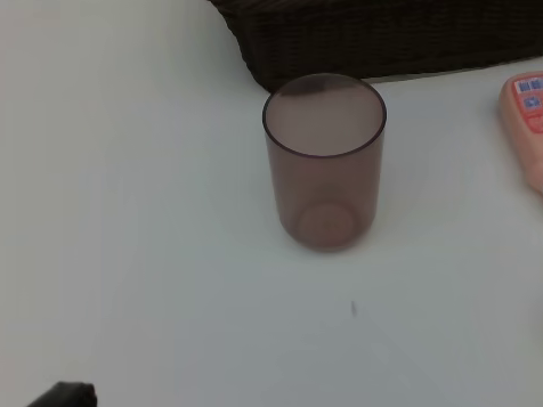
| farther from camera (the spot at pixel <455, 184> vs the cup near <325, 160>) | The spot at pixel <455, 184>. |
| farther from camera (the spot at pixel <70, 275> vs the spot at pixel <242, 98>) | The spot at pixel <242, 98>. |
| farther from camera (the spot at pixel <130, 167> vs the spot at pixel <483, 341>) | The spot at pixel <130, 167>. |
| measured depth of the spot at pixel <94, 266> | 44.0 cm. |
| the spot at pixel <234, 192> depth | 47.2 cm. |
